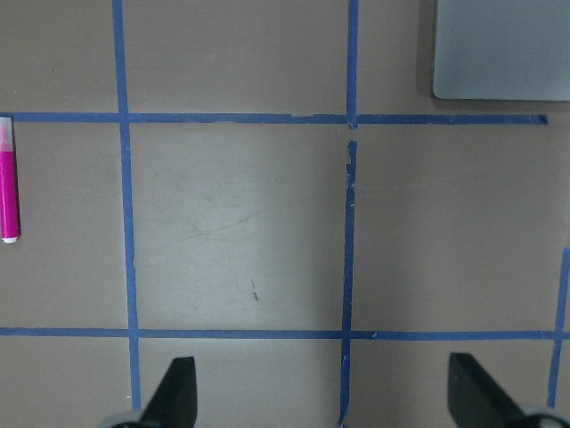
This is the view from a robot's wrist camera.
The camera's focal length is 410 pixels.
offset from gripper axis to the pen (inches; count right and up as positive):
-12.2, 2.2
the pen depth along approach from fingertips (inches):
11.1
